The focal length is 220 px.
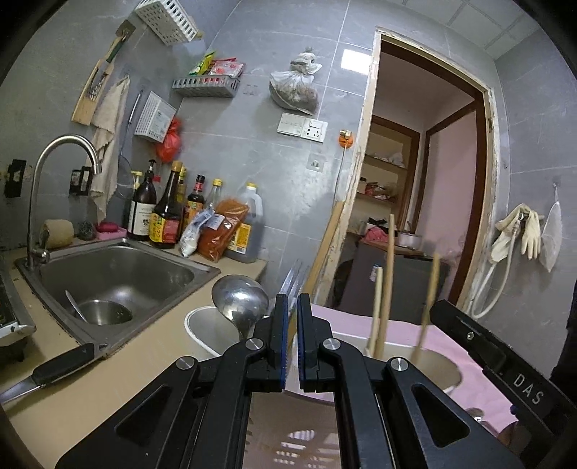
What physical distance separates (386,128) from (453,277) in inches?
62.10

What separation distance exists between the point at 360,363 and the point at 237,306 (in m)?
0.101

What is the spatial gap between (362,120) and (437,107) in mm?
1555

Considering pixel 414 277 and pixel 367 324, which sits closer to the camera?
pixel 367 324

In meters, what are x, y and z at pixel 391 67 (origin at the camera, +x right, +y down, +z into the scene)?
(0.821, -1.423, 1.225)

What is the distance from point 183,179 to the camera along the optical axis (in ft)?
2.380

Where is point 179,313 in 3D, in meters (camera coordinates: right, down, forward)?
(-0.175, 0.112, 0.308)

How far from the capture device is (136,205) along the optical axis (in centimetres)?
55.9

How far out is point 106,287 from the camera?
44.5cm

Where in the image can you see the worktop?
(90,400)

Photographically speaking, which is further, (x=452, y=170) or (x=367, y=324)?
(x=452, y=170)

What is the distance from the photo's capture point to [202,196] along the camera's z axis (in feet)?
2.419

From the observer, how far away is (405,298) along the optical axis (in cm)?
115.7

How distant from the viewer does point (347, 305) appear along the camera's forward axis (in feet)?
4.943

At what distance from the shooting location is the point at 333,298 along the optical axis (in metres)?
1.792

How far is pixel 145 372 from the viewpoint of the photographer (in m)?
0.168

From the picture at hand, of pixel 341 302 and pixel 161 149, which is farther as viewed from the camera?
pixel 341 302

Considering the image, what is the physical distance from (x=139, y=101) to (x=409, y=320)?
172.0 centimetres
